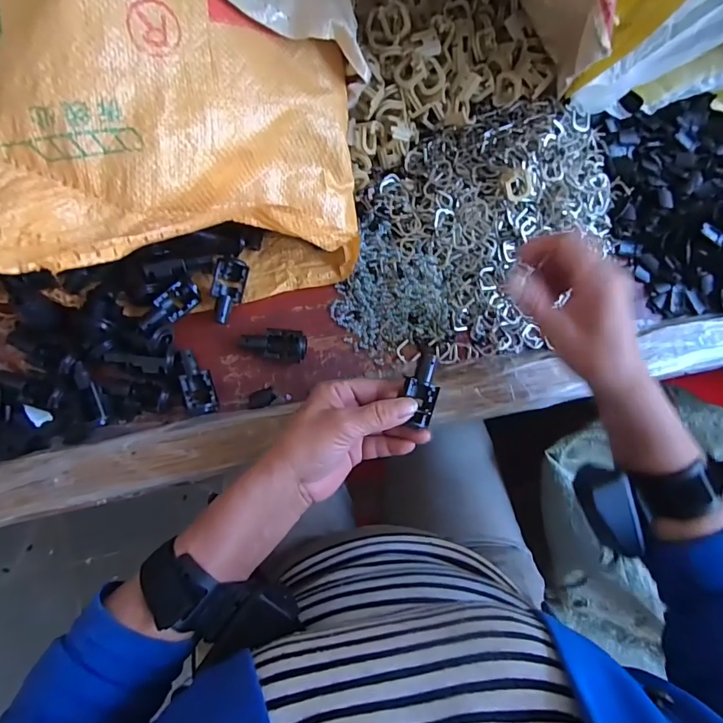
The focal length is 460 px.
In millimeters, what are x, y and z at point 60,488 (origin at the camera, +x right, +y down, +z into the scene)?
(-229, 96, 350)

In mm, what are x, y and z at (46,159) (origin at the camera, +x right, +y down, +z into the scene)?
(-173, -111, 249)

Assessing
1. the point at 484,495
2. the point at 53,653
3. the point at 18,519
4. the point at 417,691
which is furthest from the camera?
the point at 484,495

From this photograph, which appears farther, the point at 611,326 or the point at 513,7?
the point at 513,7

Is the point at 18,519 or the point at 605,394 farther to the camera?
the point at 18,519

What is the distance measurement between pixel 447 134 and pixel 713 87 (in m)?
0.253

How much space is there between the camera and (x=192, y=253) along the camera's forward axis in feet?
1.270

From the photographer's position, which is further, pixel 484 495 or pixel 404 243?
pixel 484 495

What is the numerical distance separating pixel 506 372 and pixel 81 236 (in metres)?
0.322

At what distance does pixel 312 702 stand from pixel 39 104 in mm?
332

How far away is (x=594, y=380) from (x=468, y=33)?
0.294 metres

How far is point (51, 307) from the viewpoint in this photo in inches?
14.07

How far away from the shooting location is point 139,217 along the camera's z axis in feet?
0.896

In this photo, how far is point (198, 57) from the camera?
26.7 centimetres

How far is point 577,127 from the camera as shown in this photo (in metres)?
0.394

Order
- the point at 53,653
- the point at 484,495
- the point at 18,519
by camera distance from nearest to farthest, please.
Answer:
the point at 53,653, the point at 18,519, the point at 484,495

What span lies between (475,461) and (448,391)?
0.151 meters

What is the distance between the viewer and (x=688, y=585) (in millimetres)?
308

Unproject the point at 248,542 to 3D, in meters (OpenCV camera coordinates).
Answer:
(-0.073, 0.117, 0.298)

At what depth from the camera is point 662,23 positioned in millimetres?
293

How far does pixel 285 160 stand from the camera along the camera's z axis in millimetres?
328

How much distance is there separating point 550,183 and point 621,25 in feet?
0.360

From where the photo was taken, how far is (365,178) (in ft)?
1.292
